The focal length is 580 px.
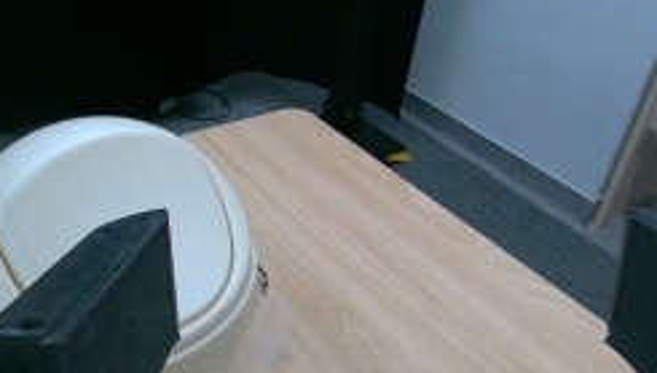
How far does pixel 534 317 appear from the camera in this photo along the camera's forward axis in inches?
18.09

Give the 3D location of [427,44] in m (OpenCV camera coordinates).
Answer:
(0.324, -0.462, 1.904)

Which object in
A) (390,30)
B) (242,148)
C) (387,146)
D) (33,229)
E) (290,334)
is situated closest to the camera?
(33,229)

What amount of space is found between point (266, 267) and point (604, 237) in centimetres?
138.0

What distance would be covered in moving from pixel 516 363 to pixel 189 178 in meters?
0.286

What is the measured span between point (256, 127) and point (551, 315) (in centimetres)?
37.7

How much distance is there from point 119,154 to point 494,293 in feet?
1.124

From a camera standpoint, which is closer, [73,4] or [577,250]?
[73,4]

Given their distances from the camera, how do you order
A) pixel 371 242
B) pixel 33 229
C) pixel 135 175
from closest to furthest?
1. pixel 33 229
2. pixel 135 175
3. pixel 371 242

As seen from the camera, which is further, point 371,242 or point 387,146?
point 387,146

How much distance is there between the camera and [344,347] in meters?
0.418

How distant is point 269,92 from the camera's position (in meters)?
1.938

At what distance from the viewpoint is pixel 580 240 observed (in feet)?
5.136

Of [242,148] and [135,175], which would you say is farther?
[242,148]

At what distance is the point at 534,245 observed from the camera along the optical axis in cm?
153.4

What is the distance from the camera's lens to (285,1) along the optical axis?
5.697ft

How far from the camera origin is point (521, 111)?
5.588 feet

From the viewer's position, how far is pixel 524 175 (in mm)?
1749

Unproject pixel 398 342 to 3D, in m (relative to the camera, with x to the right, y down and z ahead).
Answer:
(0.052, 0.115, 0.427)

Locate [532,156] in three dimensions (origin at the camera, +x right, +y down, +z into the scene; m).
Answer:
(0.608, -0.087, 1.723)

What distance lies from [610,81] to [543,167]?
32.5 centimetres

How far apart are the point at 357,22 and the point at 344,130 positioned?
33.9cm

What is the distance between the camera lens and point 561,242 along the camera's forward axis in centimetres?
155.1
